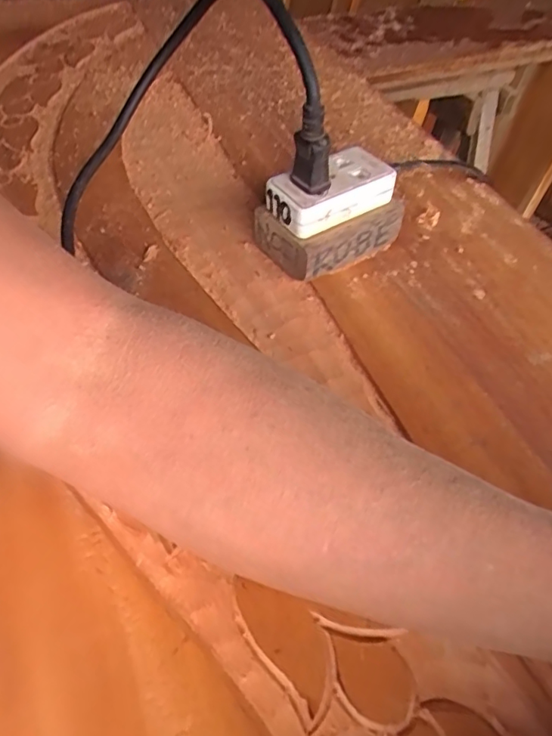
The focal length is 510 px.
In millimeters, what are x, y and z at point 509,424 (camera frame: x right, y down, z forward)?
(128, 31, 281)

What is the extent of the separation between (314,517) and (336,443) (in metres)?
0.029

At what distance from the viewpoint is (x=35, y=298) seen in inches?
7.58

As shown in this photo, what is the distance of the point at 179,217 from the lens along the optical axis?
0.388 meters

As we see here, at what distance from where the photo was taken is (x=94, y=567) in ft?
0.751

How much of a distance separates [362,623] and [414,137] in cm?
41.0

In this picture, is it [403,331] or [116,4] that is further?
[116,4]

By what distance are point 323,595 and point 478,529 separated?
0.063m

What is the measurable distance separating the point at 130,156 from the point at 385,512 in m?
0.377

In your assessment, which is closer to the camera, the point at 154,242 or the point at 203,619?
the point at 203,619

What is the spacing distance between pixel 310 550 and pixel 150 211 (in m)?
0.295

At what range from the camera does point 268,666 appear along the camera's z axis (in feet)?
0.679

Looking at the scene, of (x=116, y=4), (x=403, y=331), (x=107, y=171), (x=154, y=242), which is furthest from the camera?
(x=116, y=4)

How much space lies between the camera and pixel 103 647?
8.23 inches

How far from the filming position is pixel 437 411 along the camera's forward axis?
285 millimetres

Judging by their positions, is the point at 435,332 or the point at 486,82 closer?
the point at 435,332

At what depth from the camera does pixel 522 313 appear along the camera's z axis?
0.329 m

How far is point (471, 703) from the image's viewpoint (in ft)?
0.660

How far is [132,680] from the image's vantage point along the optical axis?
0.660 feet

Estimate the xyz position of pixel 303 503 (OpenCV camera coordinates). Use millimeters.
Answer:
(10, 50, 190)

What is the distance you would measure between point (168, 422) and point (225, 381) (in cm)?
2.8

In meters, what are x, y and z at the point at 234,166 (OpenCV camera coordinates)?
(-0.035, -0.169, 0.431)

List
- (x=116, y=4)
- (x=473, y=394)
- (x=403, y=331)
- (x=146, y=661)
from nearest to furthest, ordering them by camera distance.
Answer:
(x=146, y=661), (x=473, y=394), (x=403, y=331), (x=116, y=4)
